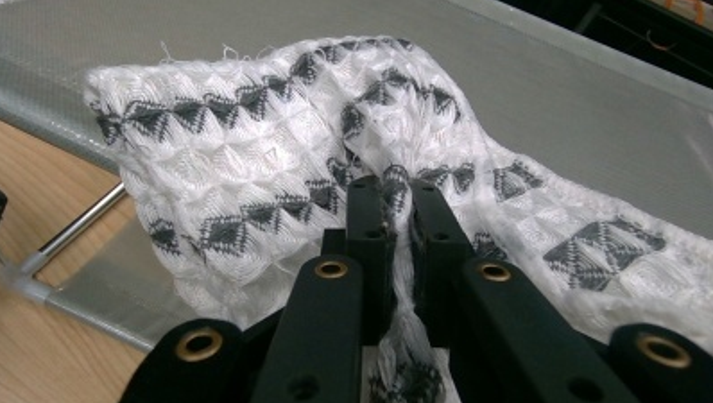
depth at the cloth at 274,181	13 cm
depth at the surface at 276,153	14 cm
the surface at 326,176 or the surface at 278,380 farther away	the surface at 326,176
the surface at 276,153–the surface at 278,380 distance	10 cm
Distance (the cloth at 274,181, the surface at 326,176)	2 cm
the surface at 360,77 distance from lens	15 cm
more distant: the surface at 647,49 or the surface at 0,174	the surface at 647,49
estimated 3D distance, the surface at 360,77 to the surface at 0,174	32 cm
